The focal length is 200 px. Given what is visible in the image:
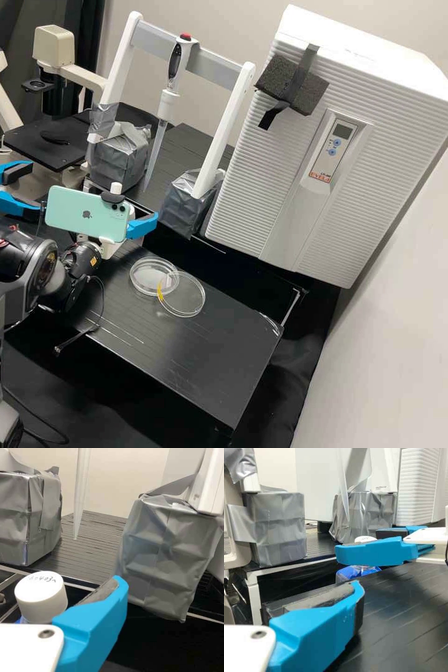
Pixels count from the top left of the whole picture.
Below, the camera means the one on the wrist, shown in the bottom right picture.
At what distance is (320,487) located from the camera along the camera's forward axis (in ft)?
1.919

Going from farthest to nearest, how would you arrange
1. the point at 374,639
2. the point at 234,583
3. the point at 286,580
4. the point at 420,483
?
the point at 286,580 > the point at 420,483 > the point at 234,583 > the point at 374,639

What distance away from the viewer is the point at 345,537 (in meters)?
0.445

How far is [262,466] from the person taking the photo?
0.908 m

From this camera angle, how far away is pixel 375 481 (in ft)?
1.418

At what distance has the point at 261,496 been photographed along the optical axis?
0.945 ft

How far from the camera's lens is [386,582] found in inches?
10.25

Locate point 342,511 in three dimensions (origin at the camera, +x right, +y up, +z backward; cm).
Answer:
(1.4, 10.5, -44.4)

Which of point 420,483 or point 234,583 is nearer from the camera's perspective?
point 234,583

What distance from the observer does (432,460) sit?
47.3 centimetres

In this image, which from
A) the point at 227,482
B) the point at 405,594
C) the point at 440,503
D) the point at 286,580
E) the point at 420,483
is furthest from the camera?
the point at 286,580

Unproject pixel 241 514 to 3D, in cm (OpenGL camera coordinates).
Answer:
(-13.0, 6.3, -28.1)

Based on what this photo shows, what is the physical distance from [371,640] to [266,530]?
22.1 centimetres

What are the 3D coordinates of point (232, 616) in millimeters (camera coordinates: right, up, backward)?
(-145, -80, -286)

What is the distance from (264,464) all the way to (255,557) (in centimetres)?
75.9

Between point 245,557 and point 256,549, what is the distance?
23mm

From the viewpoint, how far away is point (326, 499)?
22.64 inches

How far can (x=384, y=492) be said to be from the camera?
41.0cm

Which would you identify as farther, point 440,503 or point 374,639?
point 440,503

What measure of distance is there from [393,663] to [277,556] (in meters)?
0.237

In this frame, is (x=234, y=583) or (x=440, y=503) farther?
(x=440, y=503)

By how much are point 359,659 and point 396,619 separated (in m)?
0.060

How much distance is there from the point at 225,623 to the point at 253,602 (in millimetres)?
48
